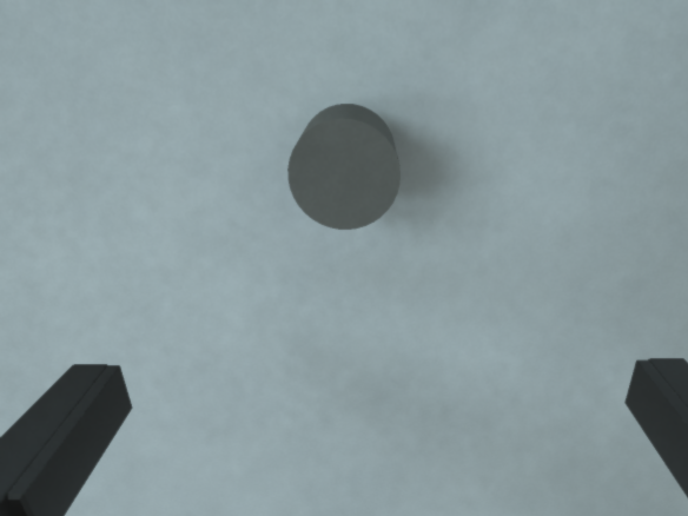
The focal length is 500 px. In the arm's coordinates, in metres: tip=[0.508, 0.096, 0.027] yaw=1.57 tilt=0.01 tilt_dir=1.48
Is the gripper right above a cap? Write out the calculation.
Cap: pixel (344, 167)
Spot straight below the gripper: (375, 274)
Gap right in the image ≈ -0.007 m
Gap up in the image ≈ 0.037 m
Image right, in the arm's axes = (cos(yaw), sin(yaw)) = (cos(1.57), sin(1.57)) = (0.001, 1.000)
Image up, in the arm's axes = (-sin(yaw), cos(yaw)) = (-1.000, 0.001)
Move = gap right × image right + gap up × image up = -0.007 × (0.001, 1.000) + 0.037 × (-1.000, 0.001) = (-0.037, -0.007) m
Goal = tip + move = (0.508, 0.096) + (-0.037, -0.007) = (0.471, 0.089) m
Distance to move = √((-0.037)² + (-0.007)²) = 0.038 m
Lined up (within 0.02 m)? 0.038 ≥ 0.02, so no
